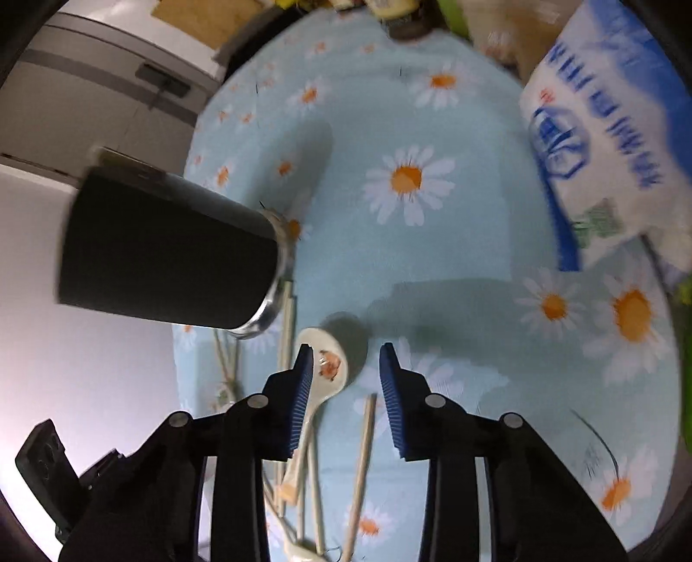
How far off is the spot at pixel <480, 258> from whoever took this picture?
12.7 cm
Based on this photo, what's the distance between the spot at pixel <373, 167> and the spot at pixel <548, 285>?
13.7 cm
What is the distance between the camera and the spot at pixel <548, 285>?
10.4 cm
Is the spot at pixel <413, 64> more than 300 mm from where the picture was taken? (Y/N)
N
